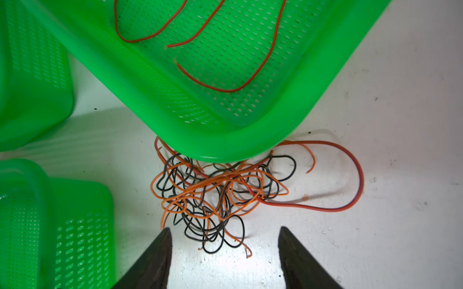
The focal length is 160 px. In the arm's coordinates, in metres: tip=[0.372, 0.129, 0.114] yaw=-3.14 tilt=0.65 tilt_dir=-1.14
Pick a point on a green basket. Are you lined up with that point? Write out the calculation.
Green basket: pixel (57, 234)
Going straight down, the gripper lands at: (246, 200)
Error right in the picture: about -0.170 m
Error up in the picture: about -0.024 m
Picture right, in the arm's axes = (cos(yaw), sin(yaw)) = (cos(-3.14), sin(-3.14)) = (-1.000, -0.002)
Picture up, in the arm's axes = (-sin(yaw), cos(yaw)) = (0.002, -1.000)
Move = error right * picture right + error up * picture up = -0.170 * (-1.000, -0.002) + (-0.024) * (0.002, -1.000) = (0.170, 0.024) m
Goal = tip + move = (0.372, 0.129) + (0.170, 0.024) = (0.542, 0.153) m
Length of the move = sqrt(0.170^2 + 0.024^2) = 0.172 m
Lined up (within 0.02 m)? 0.172 >= 0.02, so no
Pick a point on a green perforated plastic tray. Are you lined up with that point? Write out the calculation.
Green perforated plastic tray: pixel (36, 85)
Going straight down, the gripper lands at: (246, 200)
Error right in the picture: about -0.282 m
Error up in the picture: about 0.142 m
Picture right, in the arm's axes = (cos(yaw), sin(yaw)) = (cos(-3.14), sin(-3.14)) = (-1.000, -0.002)
Picture up, in the arm's axes = (-sin(yaw), cos(yaw)) = (0.002, -1.000)
Move = error right * picture right + error up * picture up = -0.282 * (-1.000, -0.002) + 0.142 * (0.002, -1.000) = (0.282, -0.141) m
Goal = tip + move = (0.372, 0.129) + (0.282, -0.141) = (0.654, -0.012) m
Length of the move = sqrt(0.282^2 + (-0.141)^2) = 0.315 m
Lined up (within 0.02 m)? 0.315 >= 0.02, so no
